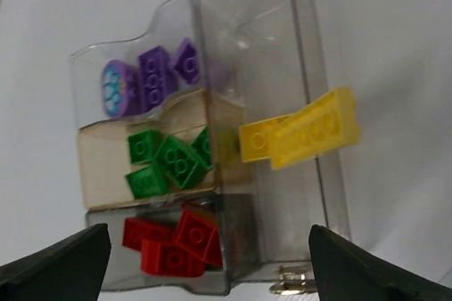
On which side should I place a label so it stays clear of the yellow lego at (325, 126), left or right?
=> left
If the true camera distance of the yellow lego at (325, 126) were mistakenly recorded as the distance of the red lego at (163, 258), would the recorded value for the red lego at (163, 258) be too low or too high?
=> too low
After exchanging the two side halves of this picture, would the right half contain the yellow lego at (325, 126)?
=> no
